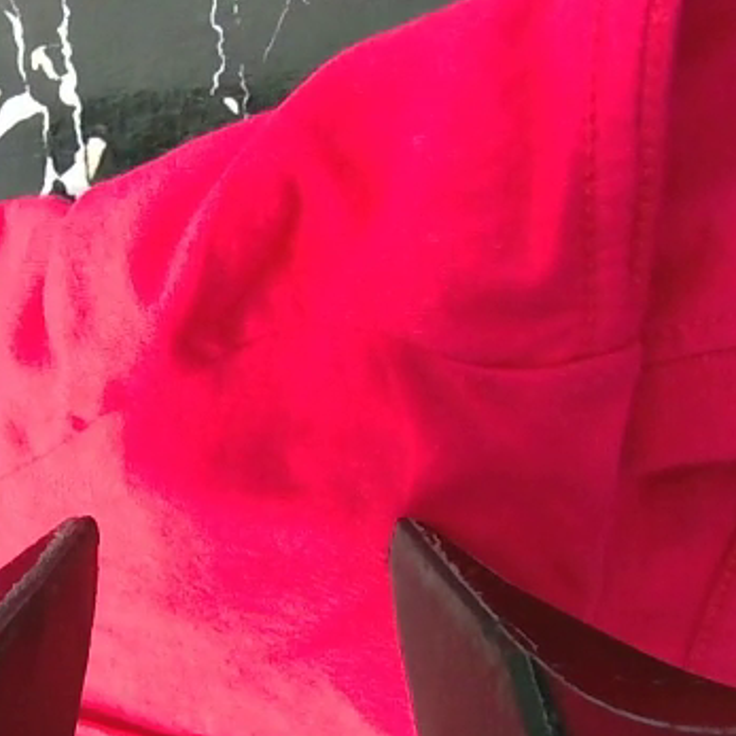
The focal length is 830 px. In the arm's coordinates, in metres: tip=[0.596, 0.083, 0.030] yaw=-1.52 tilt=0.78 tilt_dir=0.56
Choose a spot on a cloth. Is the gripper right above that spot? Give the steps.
Cloth: pixel (552, 283)
Going straight down, the gripper lands at: (276, 514)
Gap right in the picture ≈ 0.049 m
Gap up in the picture ≈ 0.045 m
Picture right, in the arm's axes = (cos(yaw), sin(yaw)) = (cos(-1.52), sin(-1.52)) = (0.051, -0.999)
Picture up, in the arm's axes = (-sin(yaw), cos(yaw)) = (0.999, 0.051)
Move = gap right × picture right + gap up × picture up = 0.049 × (0.051, -0.999) + 0.045 × (0.999, 0.051) = (0.047, -0.047) m
Target = tip + move = (0.596, 0.083) + (0.047, -0.047) = (0.643, 0.036) m
Length of the move = √(0.047² + (-0.047)²) = 0.066 m
Lined up (within 0.02 m)? 0.066 ≥ 0.02, so no
